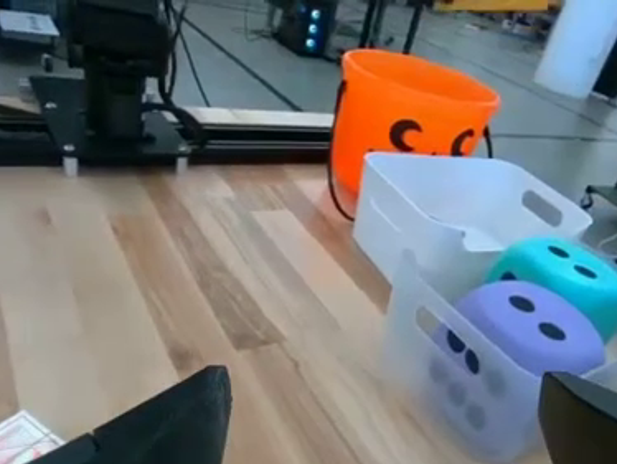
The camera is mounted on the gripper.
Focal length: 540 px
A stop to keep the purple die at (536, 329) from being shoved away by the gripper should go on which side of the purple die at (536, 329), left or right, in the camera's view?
right

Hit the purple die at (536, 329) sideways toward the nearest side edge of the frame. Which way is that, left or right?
right

